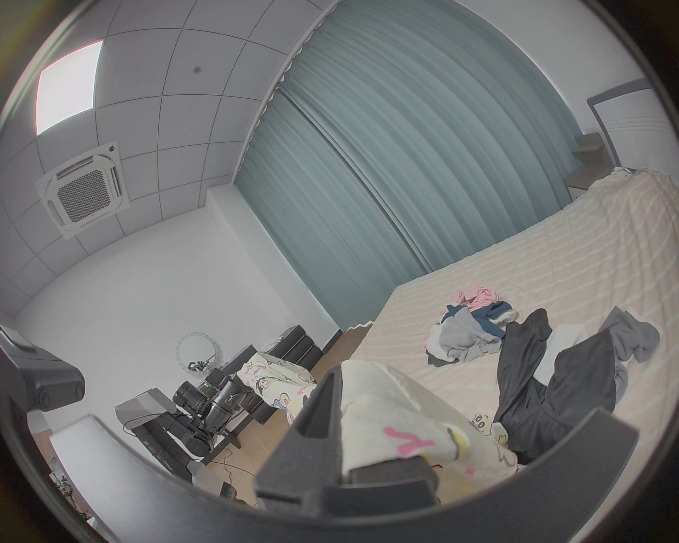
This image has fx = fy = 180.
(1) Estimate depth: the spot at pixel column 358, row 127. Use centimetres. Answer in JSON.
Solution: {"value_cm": 131}
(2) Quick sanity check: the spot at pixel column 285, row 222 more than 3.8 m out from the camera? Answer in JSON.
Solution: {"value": false}
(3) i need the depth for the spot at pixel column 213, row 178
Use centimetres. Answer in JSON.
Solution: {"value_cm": 212}
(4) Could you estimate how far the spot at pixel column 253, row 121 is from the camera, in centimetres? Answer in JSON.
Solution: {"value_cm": 174}
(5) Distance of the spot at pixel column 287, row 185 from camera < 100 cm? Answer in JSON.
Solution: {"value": false}
